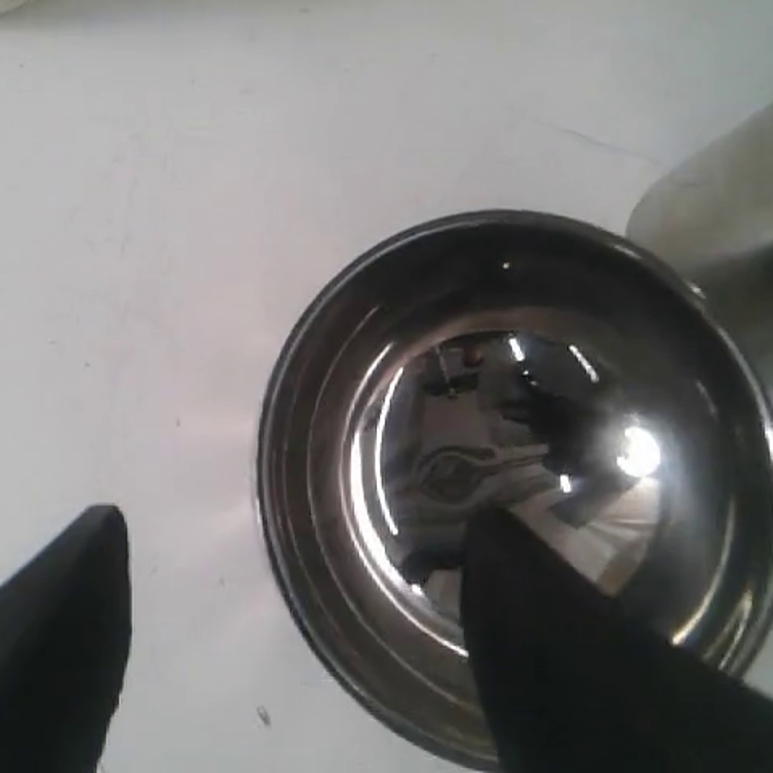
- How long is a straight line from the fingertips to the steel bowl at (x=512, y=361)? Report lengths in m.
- 0.089 m.
